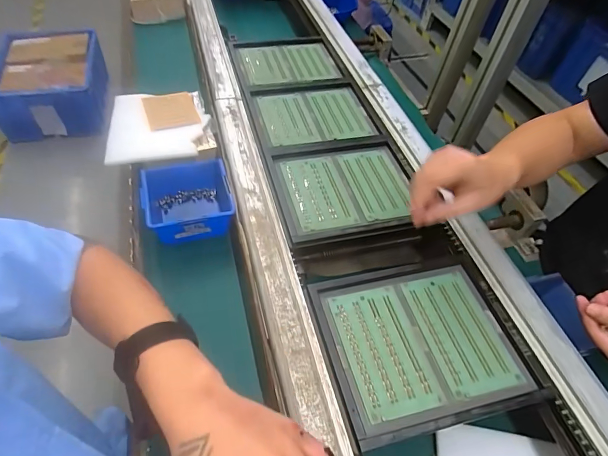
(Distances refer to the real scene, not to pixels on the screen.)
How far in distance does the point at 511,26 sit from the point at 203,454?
29.93 inches

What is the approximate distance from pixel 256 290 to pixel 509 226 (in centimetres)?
47.3

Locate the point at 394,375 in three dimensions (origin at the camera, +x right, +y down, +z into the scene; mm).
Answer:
(95, 158, 407)

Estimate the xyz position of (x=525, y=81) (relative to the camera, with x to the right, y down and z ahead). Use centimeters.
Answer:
(110.7, -73.8, 195.8)

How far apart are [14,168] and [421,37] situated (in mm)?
2425

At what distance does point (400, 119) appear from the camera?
668mm

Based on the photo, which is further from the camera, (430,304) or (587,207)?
(587,207)

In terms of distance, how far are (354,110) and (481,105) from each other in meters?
0.26

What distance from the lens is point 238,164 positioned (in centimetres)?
56.7

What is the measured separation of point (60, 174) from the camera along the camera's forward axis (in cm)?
159.4

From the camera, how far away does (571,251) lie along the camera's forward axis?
63.5 cm

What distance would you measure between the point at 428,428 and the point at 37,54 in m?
1.94

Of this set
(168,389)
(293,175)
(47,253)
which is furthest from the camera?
(293,175)

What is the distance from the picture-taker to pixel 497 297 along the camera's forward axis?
471 mm

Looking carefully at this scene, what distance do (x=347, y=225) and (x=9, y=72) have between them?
167.9cm

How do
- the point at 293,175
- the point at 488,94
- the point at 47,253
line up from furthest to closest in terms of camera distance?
the point at 488,94
the point at 293,175
the point at 47,253

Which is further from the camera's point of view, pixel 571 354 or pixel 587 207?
pixel 587 207

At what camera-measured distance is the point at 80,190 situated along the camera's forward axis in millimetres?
1645

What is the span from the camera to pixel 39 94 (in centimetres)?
140.0

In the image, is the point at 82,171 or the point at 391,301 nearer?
the point at 391,301

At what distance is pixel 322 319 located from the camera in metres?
0.44

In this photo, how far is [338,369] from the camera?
406 mm

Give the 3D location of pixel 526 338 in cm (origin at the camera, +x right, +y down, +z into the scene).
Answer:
(25.5, 12.7, 44.8)
